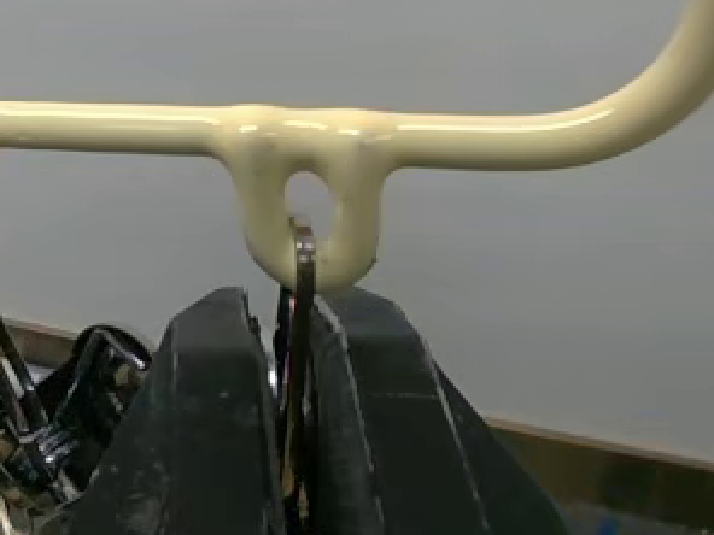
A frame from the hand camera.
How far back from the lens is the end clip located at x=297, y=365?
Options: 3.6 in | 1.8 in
3.6 in
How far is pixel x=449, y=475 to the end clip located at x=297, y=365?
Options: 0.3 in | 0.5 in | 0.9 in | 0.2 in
0.9 in
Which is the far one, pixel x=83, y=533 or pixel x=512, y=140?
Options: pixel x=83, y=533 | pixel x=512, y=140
pixel x=512, y=140
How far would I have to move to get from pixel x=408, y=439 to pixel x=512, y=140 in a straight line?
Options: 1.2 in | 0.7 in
1.2 in
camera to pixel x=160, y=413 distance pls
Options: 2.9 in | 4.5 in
2.9 in
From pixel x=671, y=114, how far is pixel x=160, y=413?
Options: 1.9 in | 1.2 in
1.9 in
